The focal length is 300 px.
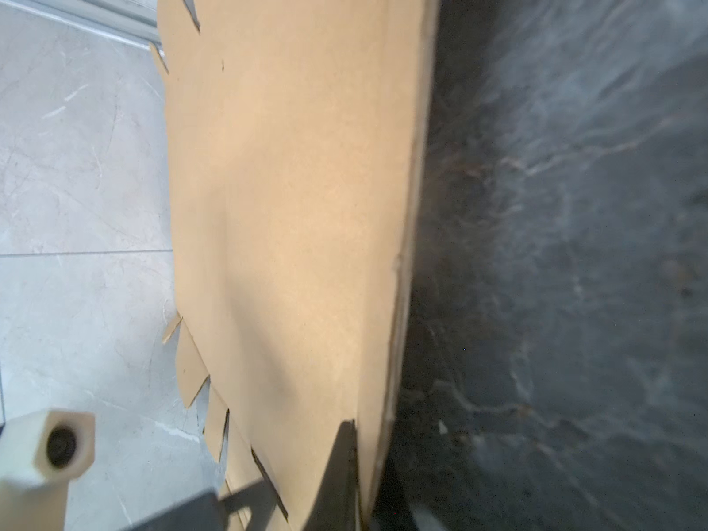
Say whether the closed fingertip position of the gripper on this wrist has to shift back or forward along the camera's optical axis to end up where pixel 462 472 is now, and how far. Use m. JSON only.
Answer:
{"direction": "back", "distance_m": 0.019}

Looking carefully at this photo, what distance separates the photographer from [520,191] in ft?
0.195

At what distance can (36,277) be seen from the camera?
0.359 metres

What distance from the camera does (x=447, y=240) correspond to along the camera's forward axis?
2.92 inches

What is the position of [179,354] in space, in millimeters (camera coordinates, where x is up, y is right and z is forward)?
(-113, -236, 411)

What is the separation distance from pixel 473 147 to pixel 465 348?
0.045m

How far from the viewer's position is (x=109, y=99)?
40.3 centimetres

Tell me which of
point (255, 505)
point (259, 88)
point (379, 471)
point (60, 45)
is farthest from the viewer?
point (60, 45)

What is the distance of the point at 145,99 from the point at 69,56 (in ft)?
0.265

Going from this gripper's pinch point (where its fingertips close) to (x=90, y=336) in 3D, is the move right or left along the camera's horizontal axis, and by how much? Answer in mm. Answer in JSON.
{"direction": "left", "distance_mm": 335}

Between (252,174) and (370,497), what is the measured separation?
0.402 ft

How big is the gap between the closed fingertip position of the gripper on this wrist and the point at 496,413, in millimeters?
46

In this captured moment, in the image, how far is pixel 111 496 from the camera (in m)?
0.395

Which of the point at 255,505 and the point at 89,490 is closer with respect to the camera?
the point at 255,505

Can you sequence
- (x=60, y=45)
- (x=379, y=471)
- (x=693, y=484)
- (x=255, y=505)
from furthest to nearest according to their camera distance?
(x=60, y=45) → (x=255, y=505) → (x=379, y=471) → (x=693, y=484)

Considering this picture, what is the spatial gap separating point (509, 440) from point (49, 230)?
0.507 m

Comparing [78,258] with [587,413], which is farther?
[78,258]

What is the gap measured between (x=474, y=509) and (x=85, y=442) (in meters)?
0.207

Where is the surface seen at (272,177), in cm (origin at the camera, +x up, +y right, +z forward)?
(3.3, -3.2, 12.0)

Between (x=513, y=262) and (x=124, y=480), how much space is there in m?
0.551

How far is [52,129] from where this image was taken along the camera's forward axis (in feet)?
1.216

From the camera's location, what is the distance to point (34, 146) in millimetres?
361

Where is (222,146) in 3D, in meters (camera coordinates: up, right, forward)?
(0.067, -0.078, 0.180)

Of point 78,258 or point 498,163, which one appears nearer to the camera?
point 498,163

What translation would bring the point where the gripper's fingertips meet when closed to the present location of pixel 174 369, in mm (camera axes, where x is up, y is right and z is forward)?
(-89, -260, 342)

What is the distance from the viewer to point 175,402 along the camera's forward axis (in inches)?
17.35

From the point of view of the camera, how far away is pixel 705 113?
0.040m
